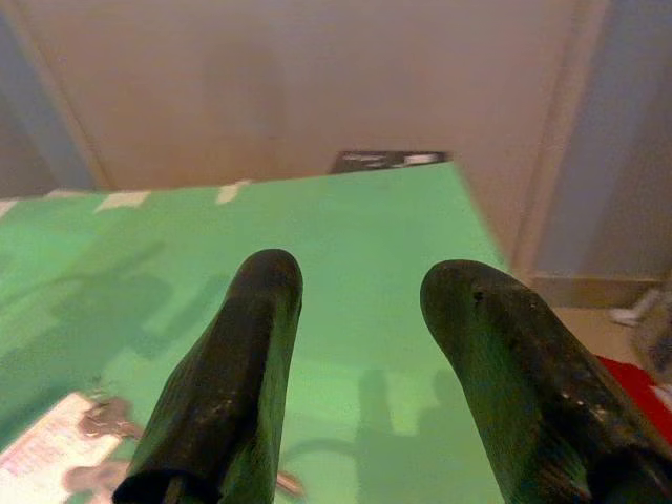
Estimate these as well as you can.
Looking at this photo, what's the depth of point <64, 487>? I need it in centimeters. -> 19.8 centimeters
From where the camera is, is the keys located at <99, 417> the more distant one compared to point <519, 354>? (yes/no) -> yes
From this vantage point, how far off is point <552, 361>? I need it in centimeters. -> 6.1 centimeters
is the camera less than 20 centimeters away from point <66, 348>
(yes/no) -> no
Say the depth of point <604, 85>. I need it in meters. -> 0.625 meters
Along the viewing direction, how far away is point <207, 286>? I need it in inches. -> 12.2 inches
